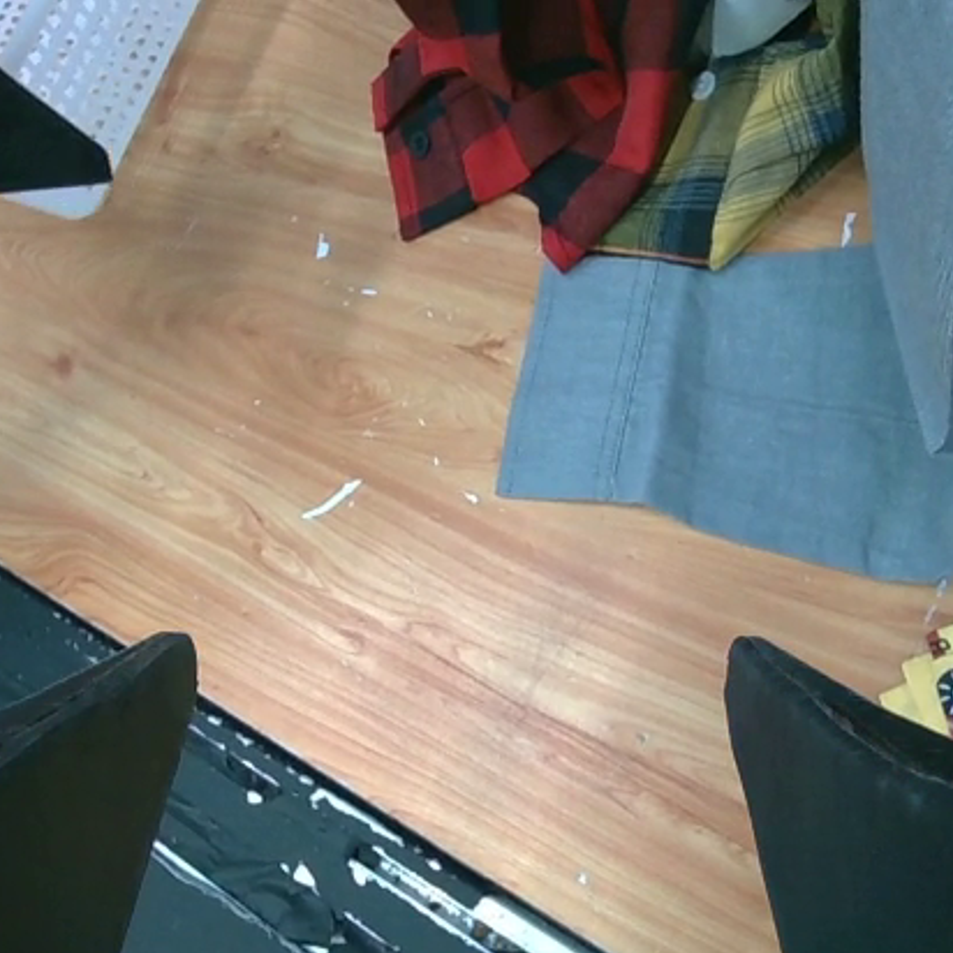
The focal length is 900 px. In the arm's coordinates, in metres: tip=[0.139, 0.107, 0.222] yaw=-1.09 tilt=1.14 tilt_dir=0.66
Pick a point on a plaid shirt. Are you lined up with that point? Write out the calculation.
Plaid shirt: pixel (586, 56)
Going straight down, the gripper lands at: (678, 722)
Offset right in the picture ≈ -0.018 m
Offset up in the picture ≈ 0.271 m
Picture right, in the arm's axes = (cos(yaw), sin(yaw)) = (cos(-1.09), sin(-1.09)) = (0.462, -0.887)
Picture up, in the arm's axes = (-sin(yaw), cos(yaw)) = (0.887, 0.462)
Move = offset right · picture right + offset up · picture up = -0.018 · (0.462, -0.887) + 0.271 · (0.887, 0.462) = (0.232, 0.141) m
New position = tip + move = (0.139, 0.107) + (0.232, 0.141) = (0.371, 0.248) m
Length of the move = √(0.232² + 0.141²) = 0.271 m
Lined up (within 0.02 m)? 0.271 ≥ 0.02, so no
